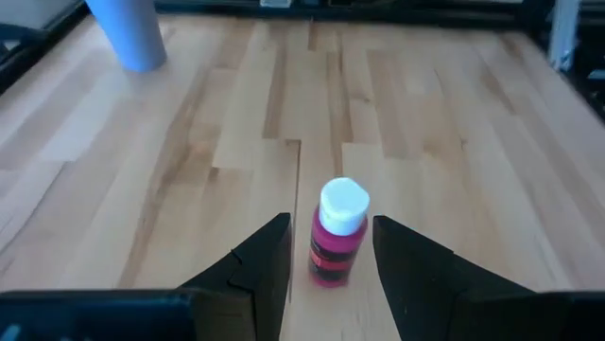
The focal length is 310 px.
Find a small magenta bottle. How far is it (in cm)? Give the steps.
Position in the image: (338, 227)
Edges: (312, 224), (361, 241)
Size in pixels = √((361 − 312)² + (241 − 224)²) = 52 px
Real size ≈ 3.1 cm
Depth = focal length × real size / size in pixels = 310 × 3.1 / 52 = 18.5 cm
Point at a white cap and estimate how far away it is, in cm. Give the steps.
Position in the image: (345, 198)
Edges: (341, 235), (346, 177)
Size in pixels = √((346 − 341)² + (235 − 177)²) = 58 px
Real size ≈ 3.3 cm
Depth = focal length × real size / size in pixels = 310 × 3.3 / 58 = 17.6 cm
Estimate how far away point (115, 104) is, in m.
0.36
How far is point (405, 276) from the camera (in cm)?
8.0
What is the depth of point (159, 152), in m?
0.31
